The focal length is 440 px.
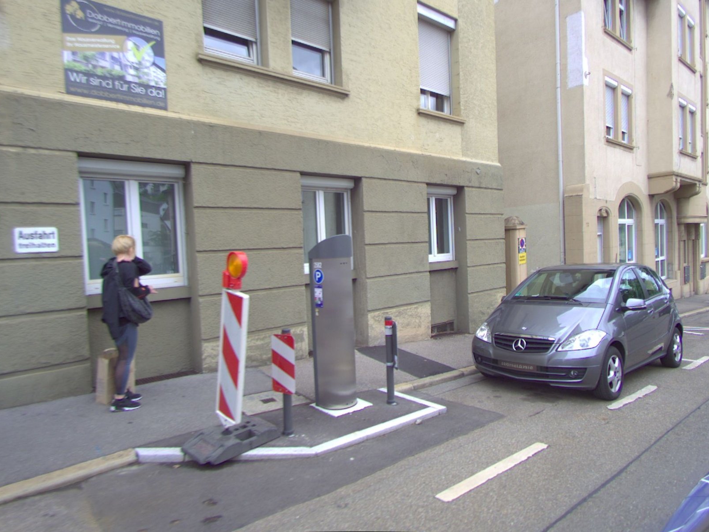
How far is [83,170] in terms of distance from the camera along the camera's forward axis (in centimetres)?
491

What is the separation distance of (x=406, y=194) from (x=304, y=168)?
2106mm

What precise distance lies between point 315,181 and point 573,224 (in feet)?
30.2

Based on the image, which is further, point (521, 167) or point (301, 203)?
point (521, 167)

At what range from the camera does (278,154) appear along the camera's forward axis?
610 cm

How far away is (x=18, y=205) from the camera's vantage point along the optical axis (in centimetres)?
428

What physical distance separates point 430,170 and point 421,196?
1.78 feet

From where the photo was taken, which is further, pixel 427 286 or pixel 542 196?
pixel 542 196

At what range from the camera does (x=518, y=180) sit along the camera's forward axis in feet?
46.7

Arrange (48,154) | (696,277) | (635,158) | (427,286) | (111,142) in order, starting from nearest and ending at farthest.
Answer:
(48,154)
(111,142)
(427,286)
(635,158)
(696,277)

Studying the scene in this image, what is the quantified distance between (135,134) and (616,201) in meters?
14.1

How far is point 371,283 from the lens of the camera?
23.6 ft

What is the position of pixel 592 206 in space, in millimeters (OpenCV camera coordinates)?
(6953, -1678, 12746)

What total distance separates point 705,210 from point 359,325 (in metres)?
19.1

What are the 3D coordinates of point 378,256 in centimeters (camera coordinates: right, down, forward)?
(39, -15, 728)

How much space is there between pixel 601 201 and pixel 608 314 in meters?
9.38

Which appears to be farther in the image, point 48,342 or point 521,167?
point 521,167

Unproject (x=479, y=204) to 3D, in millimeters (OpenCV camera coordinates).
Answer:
(2585, -1235, 9072)

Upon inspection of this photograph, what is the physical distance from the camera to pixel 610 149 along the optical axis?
44.9ft

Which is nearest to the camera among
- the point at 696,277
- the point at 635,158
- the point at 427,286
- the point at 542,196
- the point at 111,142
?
the point at 111,142

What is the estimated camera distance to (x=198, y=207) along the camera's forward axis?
540 centimetres

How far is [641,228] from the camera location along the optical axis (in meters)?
15.9

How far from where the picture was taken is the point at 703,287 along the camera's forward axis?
20333 mm
